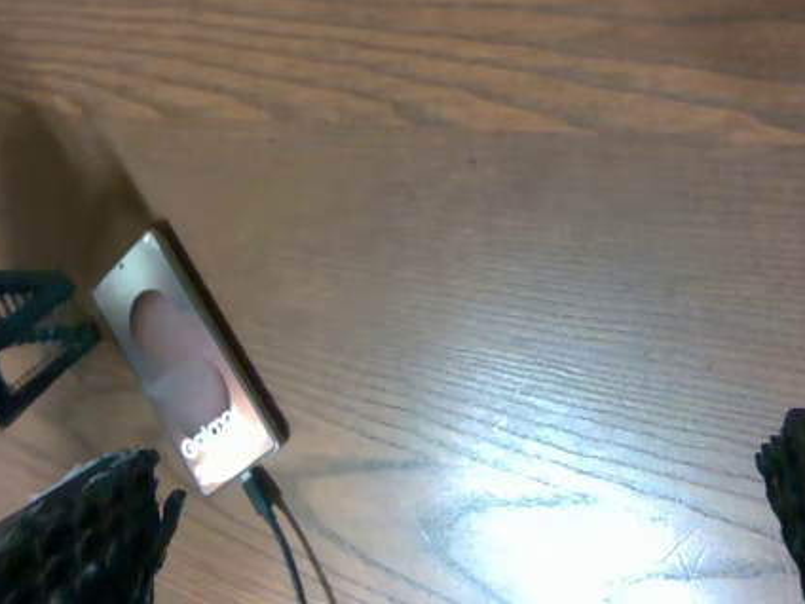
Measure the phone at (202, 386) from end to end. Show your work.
Real size ≈ 15.9 cm
Edge pixels: (126, 253), (248, 465)
Size in pixels = √((248 - 126)² + (465 - 253)²) = 245 px
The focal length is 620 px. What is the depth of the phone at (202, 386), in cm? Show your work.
Distance from the camera = focal length · real size / size in pixels = 620 · 15.9 / 245 = 40.2 cm
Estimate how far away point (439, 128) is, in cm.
32.5
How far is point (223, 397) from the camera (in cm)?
38.0
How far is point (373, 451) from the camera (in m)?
0.352
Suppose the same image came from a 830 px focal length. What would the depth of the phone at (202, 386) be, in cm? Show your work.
Distance from the camera = focal length · real size / size in pixels = 830 · 15.9 / 245 = 53.9 cm
